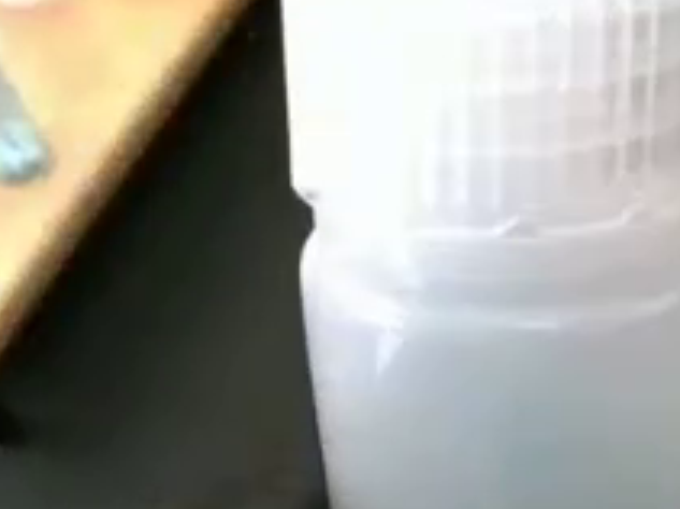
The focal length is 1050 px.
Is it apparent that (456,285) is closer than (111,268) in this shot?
Yes

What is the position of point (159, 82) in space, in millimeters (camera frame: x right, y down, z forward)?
(-67, -65, 401)

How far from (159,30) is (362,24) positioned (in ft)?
1.175

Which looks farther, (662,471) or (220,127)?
(220,127)

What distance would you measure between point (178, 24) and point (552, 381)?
1.199ft

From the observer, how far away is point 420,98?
2.82 inches

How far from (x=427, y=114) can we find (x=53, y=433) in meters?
0.332

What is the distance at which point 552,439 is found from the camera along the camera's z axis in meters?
0.076

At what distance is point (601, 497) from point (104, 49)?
367mm

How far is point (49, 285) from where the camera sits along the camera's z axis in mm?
414

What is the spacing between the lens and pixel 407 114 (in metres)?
0.073

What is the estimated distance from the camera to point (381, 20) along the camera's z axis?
0.236ft

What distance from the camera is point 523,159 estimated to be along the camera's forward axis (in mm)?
71

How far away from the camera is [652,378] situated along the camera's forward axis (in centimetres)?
7.6

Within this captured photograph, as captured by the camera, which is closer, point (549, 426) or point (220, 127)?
point (549, 426)

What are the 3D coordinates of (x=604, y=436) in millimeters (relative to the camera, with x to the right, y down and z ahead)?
(20, 14, 77)

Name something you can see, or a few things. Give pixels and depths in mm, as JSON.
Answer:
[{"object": "white bottle", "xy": [507, 330], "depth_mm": 74}]

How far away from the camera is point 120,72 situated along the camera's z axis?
1.334 ft
